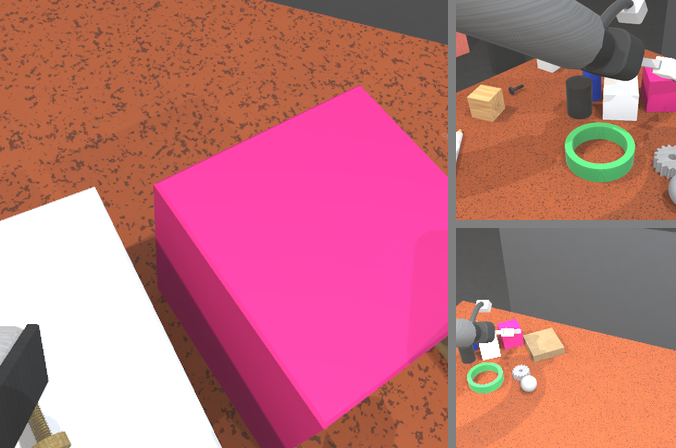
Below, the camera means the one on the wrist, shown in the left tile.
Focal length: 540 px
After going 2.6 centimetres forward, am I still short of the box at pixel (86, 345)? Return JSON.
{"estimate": false}
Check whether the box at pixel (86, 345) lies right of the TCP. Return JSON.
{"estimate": false}
